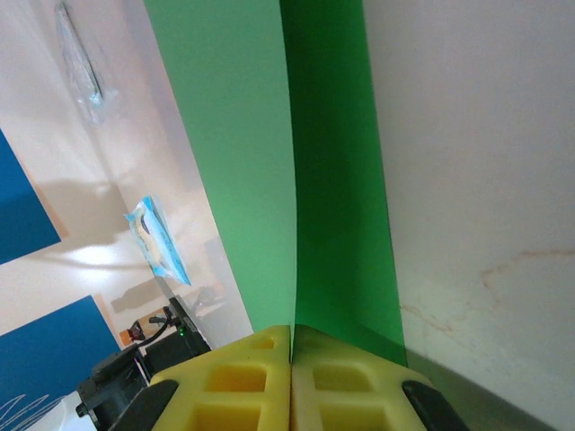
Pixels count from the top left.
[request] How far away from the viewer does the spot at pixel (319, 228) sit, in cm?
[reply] Maybe 8.6 centimetres.
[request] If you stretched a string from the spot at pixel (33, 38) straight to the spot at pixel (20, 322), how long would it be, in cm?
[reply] About 49.7 centimetres, straight-line.
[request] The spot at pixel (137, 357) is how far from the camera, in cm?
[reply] About 44.2 centimetres.
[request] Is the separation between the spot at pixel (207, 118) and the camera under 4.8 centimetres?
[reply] nope
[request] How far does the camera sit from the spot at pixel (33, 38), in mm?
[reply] The spot at pixel (33, 38) sits about 571 millimetres away.
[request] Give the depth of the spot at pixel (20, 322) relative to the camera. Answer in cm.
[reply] I'd estimate 64.0 centimetres.
